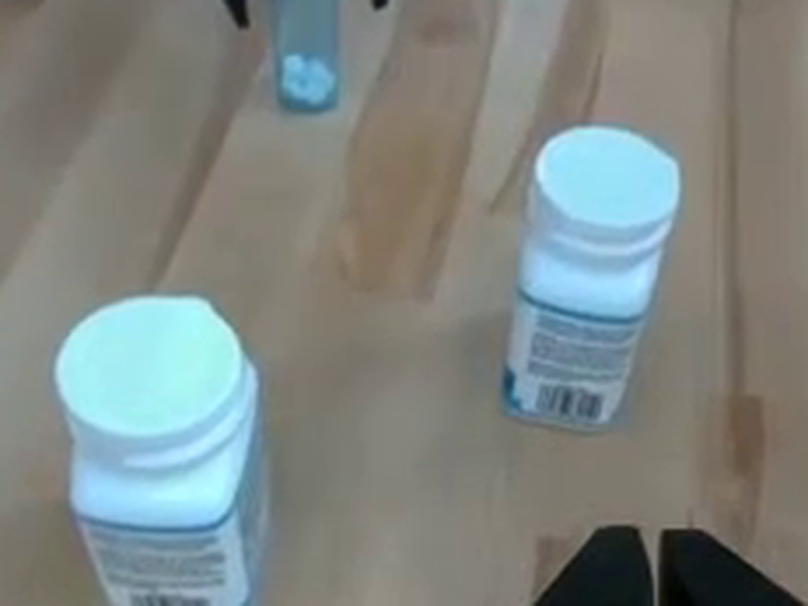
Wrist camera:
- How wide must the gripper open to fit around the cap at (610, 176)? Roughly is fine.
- 4 cm.
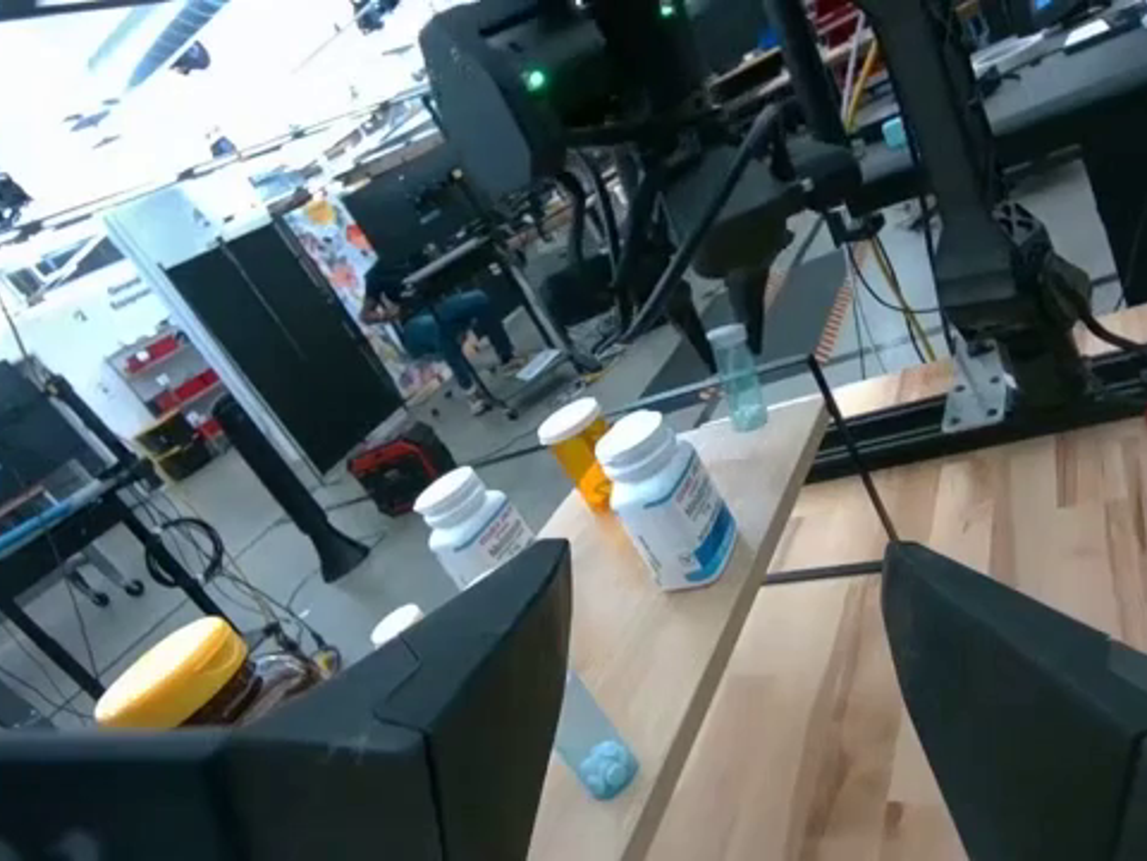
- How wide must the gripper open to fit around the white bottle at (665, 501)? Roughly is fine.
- 5 cm.
